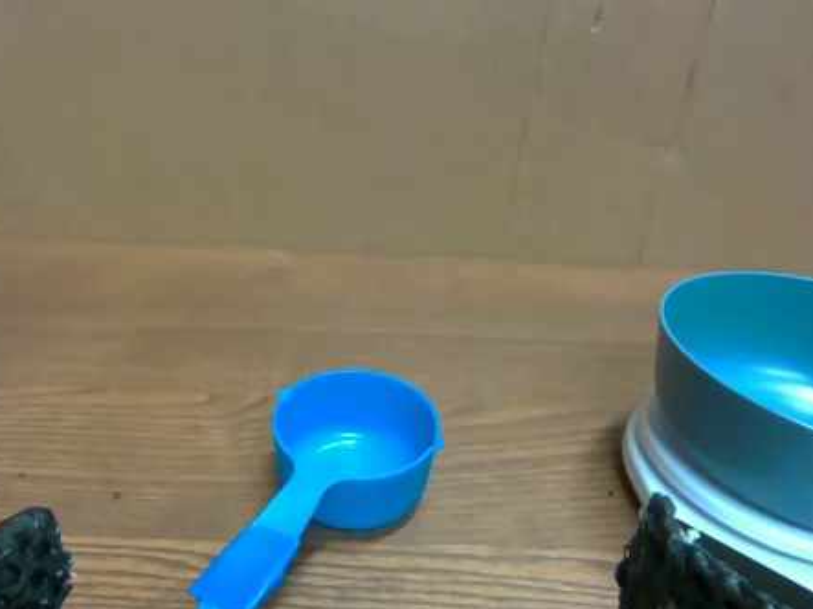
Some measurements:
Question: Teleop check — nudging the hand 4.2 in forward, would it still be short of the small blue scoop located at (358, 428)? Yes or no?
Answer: yes

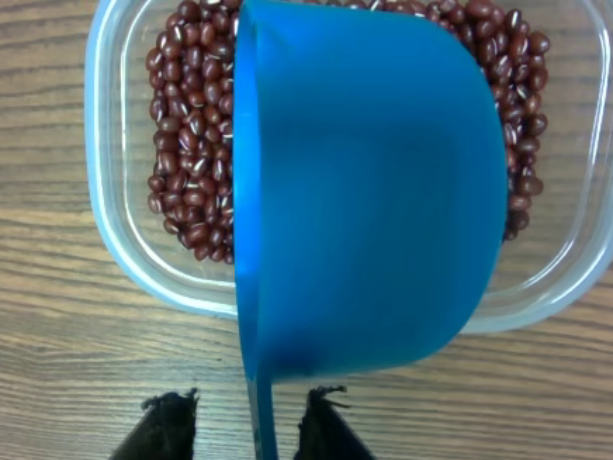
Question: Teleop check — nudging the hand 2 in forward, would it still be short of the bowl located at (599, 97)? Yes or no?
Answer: yes

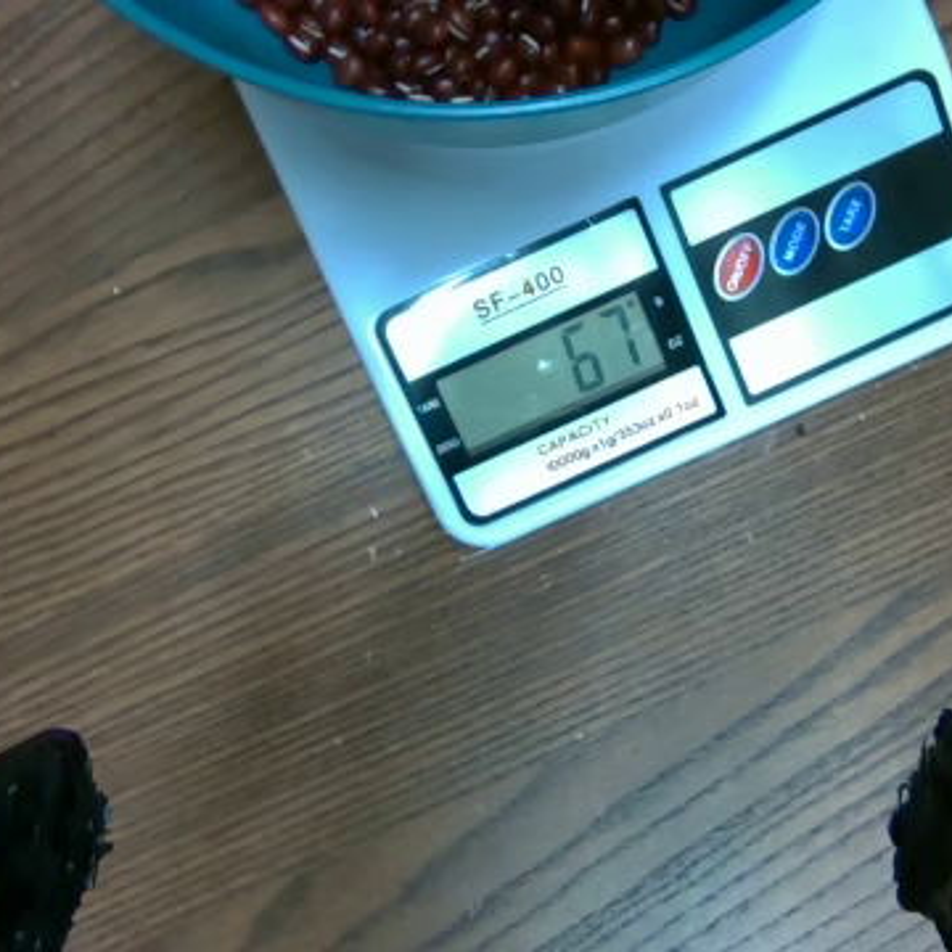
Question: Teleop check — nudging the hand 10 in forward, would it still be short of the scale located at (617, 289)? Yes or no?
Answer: no

